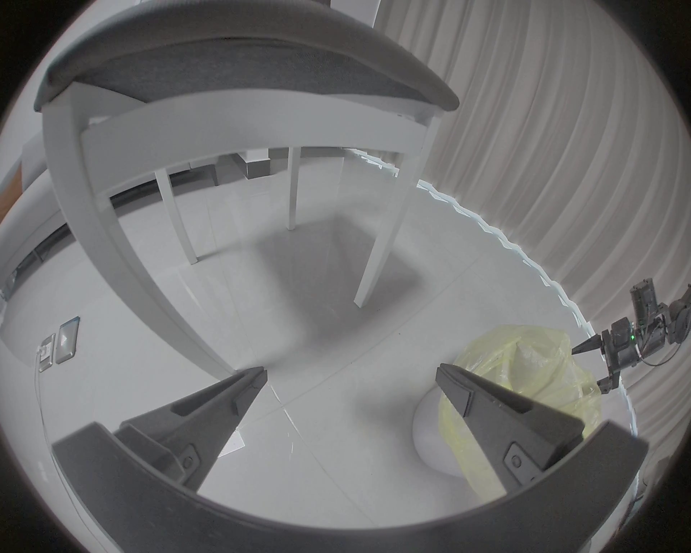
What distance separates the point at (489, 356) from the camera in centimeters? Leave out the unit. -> 15.5
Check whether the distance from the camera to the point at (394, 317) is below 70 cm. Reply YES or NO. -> YES.
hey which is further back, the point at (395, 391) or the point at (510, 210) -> point at (510, 210)
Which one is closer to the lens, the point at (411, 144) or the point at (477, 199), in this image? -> point at (411, 144)
